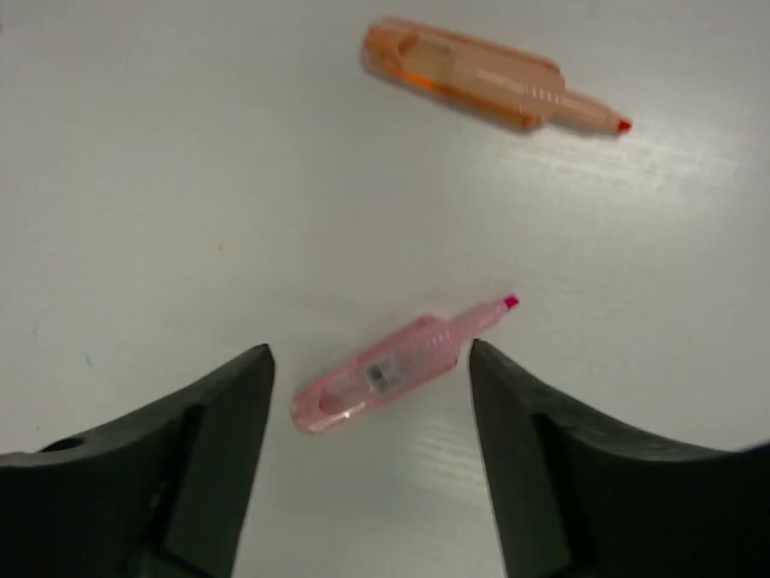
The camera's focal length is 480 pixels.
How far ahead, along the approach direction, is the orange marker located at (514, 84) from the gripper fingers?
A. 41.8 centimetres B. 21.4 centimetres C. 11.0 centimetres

C

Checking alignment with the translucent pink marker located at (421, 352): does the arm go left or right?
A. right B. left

A

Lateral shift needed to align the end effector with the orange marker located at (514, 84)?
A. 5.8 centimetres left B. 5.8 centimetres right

B

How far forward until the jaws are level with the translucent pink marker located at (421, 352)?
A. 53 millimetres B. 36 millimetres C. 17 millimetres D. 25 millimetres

B

